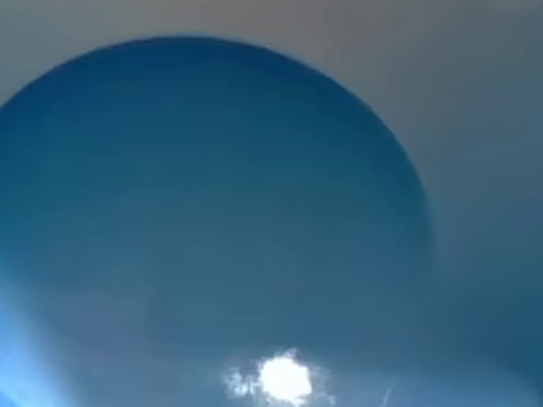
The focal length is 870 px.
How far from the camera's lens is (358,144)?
0.076 metres

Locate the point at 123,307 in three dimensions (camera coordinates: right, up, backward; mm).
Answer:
(-14, -10, -80)

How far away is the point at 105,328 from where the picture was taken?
8.1cm

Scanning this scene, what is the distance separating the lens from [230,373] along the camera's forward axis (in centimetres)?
8.4

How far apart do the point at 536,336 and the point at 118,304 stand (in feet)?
0.131

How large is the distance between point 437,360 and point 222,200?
1.06 inches

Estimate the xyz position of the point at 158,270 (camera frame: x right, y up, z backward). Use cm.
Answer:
(-1.1, -0.6, -7.9)

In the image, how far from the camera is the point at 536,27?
73 millimetres

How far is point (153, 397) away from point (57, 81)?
33 millimetres

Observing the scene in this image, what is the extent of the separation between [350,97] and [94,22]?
2.2cm

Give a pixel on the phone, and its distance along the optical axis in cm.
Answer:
[208,192], 7.6 cm

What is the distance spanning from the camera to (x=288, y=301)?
82 millimetres

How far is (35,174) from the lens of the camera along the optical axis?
7.5cm

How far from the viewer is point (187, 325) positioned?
0.082 meters

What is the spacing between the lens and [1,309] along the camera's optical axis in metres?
0.079
